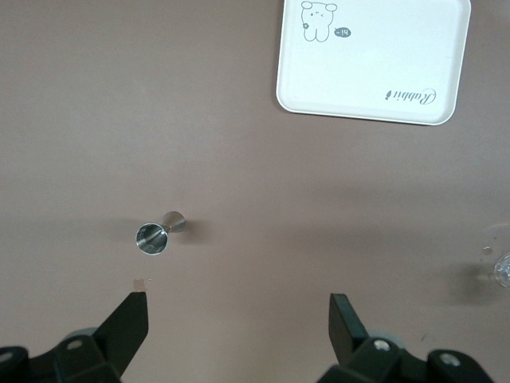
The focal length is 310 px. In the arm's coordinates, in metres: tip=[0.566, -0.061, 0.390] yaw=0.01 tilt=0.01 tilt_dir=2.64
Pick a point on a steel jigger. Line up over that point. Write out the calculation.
Steel jigger: at (158, 231)
Going straight down, the gripper lands at: (253, 210)
Offset right in the image ≈ -0.145 m
Offset up in the image ≈ -0.019 m
Image right, in the arm's axes = (cos(yaw), sin(yaw)) = (cos(0.01), sin(0.01)) = (1.000, 0.010)
Image up, in the arm's axes = (-sin(yaw), cos(yaw)) = (-0.010, 1.000)
Move = offset right × image right + offset up × image up = -0.145 × (1.000, 0.010) + (-0.019) × (-0.010, 1.000) = (-0.145, -0.020) m
Target = tip + move = (0.566, -0.061) + (-0.145, -0.020) = (0.421, -0.081) m
Length of the move = √((-0.145)² + (-0.020)²) = 0.146 m
Lined up already (within 0.02 m)? 0.146 ≥ 0.02, so no
